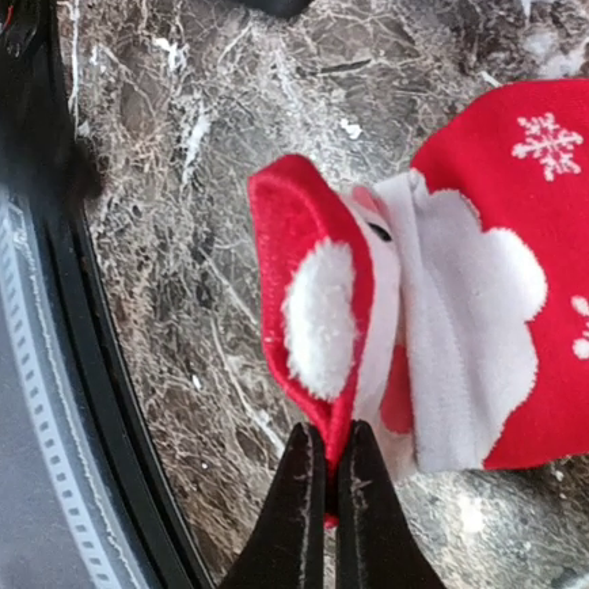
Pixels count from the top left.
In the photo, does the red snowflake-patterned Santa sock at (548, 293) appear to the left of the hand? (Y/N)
N
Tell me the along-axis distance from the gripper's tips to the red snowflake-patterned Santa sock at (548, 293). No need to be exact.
About 0.02 m along the axis.
